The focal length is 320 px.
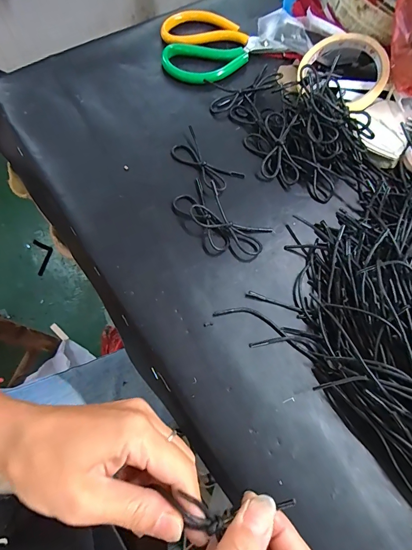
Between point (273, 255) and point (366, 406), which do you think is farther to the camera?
point (273, 255)

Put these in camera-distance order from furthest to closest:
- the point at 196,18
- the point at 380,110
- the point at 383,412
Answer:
the point at 196,18 > the point at 380,110 > the point at 383,412

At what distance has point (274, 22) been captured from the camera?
384 mm

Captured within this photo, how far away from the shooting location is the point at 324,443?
0.841ft

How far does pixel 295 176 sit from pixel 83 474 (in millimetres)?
298

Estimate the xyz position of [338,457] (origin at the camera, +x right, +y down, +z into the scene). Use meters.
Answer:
(0.102, 0.141, 0.254)

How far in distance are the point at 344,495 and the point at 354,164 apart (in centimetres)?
29.5

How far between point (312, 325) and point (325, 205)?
0.12 metres

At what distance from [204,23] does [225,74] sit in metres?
0.08

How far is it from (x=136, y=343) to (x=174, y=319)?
0.04 meters

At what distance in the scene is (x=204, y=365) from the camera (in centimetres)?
27.2

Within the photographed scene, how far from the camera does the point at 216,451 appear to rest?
0.835 feet

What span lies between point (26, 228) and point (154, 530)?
1085 mm

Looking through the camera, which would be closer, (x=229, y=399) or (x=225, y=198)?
(x=229, y=399)

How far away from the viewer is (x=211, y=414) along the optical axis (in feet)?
0.86

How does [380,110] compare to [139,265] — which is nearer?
[139,265]

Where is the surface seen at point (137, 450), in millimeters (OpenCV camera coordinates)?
(-37, 96, 179)

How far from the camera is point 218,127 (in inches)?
13.96

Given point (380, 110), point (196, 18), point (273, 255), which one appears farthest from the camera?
point (196, 18)

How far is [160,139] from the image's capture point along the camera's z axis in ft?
1.14

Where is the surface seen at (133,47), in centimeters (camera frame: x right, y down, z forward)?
(-8.7, -27.3, 38.4)

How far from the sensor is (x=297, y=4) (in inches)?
15.91

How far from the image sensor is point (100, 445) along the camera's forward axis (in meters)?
0.18
